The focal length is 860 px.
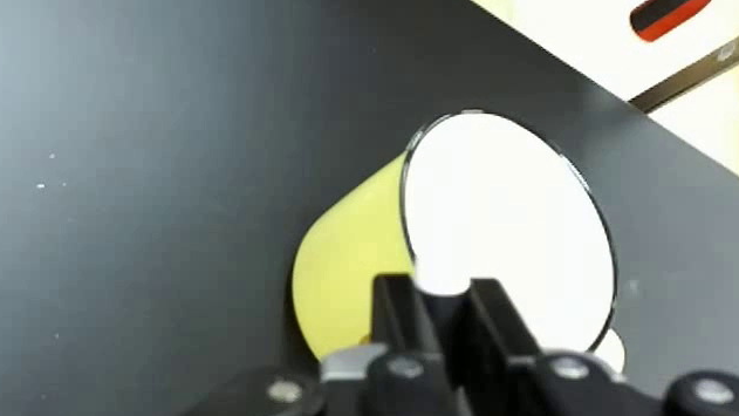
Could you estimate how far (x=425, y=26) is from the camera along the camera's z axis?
44.6 centimetres

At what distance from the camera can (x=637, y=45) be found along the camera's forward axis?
77.08 inches

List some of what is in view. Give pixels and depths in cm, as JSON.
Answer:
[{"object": "cup", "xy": [354, 264], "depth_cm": 30.3}]

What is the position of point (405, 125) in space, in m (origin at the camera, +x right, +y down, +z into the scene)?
(0.016, -0.039, 0.411)

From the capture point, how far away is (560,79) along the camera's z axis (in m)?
0.492

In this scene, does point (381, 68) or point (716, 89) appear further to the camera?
point (716, 89)

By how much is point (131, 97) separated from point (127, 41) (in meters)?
0.026

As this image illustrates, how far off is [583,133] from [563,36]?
1.403 m

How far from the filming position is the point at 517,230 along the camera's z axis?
1.069 feet

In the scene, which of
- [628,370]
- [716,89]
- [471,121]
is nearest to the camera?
[471,121]

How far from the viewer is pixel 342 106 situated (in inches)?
15.49

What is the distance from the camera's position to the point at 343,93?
15.61 inches

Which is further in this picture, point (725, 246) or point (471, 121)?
point (725, 246)

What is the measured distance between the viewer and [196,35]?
36.1 centimetres

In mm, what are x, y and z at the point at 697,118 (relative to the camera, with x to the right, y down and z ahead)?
(751, -204, 2077)

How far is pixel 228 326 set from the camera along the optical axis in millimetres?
319

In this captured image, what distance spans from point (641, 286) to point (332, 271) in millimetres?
217

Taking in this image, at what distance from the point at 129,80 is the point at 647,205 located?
0.299m
